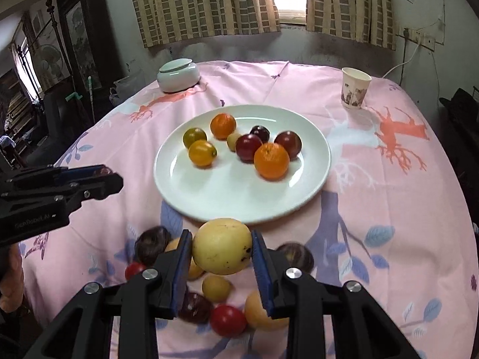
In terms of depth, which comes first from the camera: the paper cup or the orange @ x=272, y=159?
The orange
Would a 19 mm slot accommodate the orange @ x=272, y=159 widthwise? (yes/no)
No
